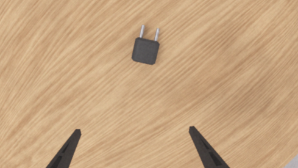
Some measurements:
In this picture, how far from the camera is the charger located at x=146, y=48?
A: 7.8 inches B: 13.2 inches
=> A
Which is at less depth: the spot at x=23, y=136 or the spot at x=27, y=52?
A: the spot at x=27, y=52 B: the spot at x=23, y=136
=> A
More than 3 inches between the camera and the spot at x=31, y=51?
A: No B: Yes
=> B
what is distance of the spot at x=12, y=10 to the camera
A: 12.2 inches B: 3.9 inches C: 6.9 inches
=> C
